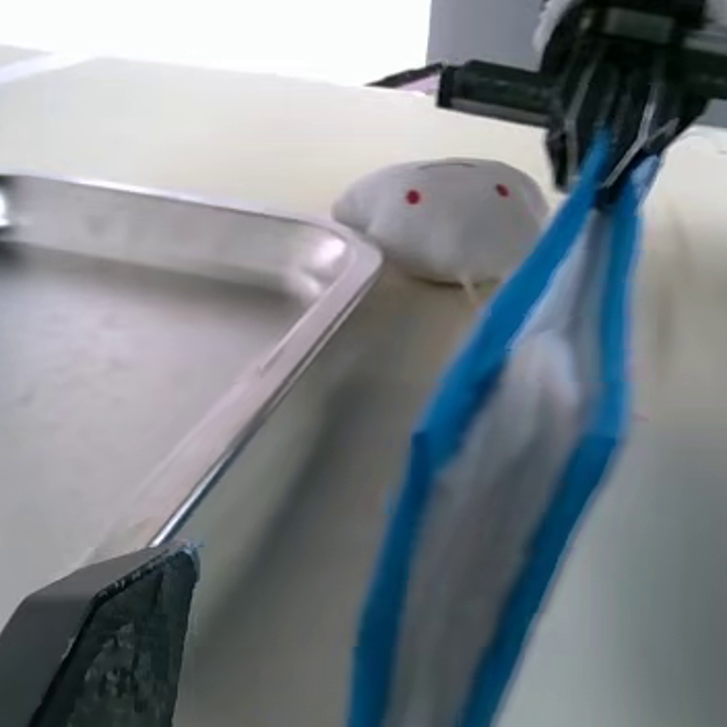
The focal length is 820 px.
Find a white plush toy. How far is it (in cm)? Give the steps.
Location: (459, 222)
Opposite edges: (403, 268), (482, 159)
Size in the image = sqrt((482 - 403)**2 + (268 - 159)**2) = 135 px
Physical size ~ 5.3 cm
Distance from the camera = focal length * physical size / size in the image = 820 * 5.3 / 135 = 32.2 cm
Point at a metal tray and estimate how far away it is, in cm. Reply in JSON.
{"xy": [1, 376], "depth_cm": 25.8}
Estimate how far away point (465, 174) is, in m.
0.315
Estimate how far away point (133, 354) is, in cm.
27.5
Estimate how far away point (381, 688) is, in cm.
12.7
